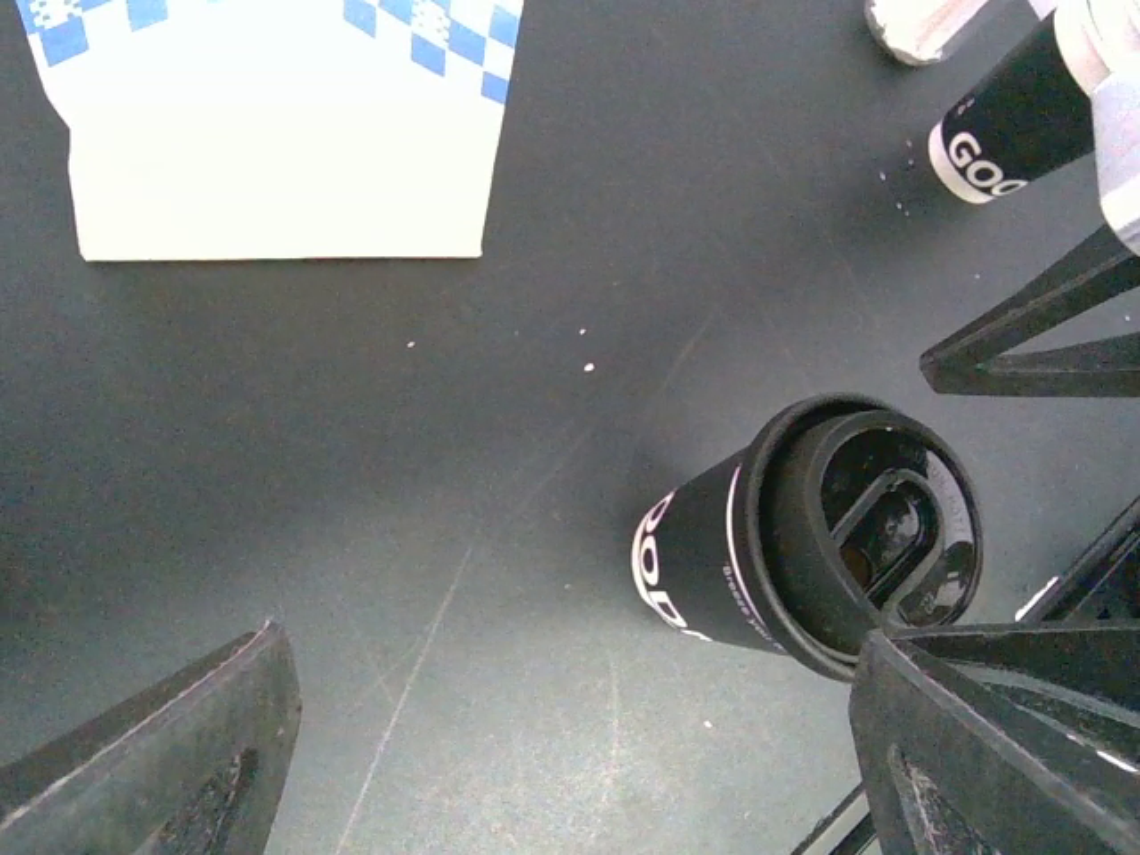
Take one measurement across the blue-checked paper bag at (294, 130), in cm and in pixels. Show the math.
Real size ≈ 12.7 cm
Endpoints: (70, 130), (499, 130)
Size in pixels = 499 - 70 = 429 px
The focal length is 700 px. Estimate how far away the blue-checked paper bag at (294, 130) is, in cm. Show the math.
Distance from the camera = focal length * real size / size in pixels = 700 * 12.7 / 429 = 20.7 cm
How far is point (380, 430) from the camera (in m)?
0.28
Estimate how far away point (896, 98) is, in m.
0.45
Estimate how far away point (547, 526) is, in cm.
29.3
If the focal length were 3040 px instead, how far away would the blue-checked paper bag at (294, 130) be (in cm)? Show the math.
Distance from the camera = focal length * real size / size in pixels = 3040 * 12.7 / 429 = 90.0 cm
